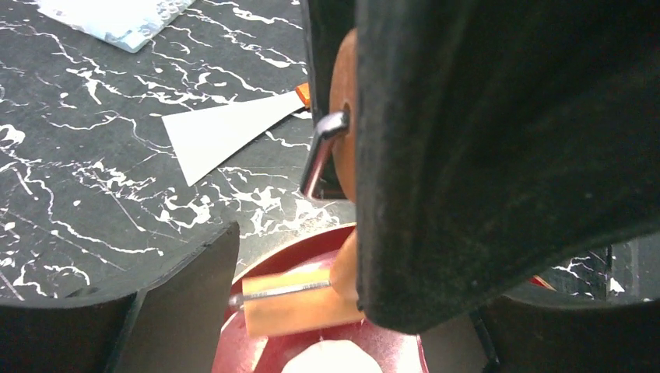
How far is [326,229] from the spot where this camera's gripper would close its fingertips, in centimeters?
9.7

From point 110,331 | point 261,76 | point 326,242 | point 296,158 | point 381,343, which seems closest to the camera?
point 110,331

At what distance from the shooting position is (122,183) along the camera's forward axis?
28.1 cm

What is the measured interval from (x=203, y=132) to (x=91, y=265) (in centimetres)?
13.9

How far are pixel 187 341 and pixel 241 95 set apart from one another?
27.8cm

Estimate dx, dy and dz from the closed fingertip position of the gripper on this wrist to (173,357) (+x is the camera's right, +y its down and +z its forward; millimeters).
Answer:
(-37, 26, -63)

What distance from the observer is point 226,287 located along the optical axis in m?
0.131

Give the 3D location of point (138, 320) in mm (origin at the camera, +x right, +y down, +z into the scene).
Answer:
(-39, 27, 70)

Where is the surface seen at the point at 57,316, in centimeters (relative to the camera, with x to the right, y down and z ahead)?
(-3.9, 1.9, 4.9)

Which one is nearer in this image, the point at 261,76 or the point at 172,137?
the point at 172,137

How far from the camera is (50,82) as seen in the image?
32.9 centimetres

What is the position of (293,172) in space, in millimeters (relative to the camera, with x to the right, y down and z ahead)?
(-26, -15, 294)

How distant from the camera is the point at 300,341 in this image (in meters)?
0.226

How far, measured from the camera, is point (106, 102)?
0.321 metres

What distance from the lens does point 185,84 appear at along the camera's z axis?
13.22 inches

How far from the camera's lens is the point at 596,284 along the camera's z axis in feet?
0.851

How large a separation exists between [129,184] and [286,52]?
0.680 feet

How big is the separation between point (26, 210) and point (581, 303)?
0.352 meters

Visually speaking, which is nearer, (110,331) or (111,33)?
(110,331)

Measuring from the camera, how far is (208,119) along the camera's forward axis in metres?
0.314

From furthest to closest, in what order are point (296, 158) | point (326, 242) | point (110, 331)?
point (296, 158)
point (326, 242)
point (110, 331)

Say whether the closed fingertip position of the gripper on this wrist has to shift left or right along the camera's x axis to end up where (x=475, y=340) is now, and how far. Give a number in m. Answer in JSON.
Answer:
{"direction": "right", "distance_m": 0.038}

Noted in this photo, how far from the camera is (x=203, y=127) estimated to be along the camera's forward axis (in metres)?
0.310

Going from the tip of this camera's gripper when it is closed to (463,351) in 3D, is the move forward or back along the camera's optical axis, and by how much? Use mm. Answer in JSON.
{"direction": "back", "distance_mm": 65}

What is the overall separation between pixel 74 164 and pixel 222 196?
0.135 m

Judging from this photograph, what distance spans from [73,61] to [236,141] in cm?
20.6

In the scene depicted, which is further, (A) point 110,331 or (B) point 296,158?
(B) point 296,158
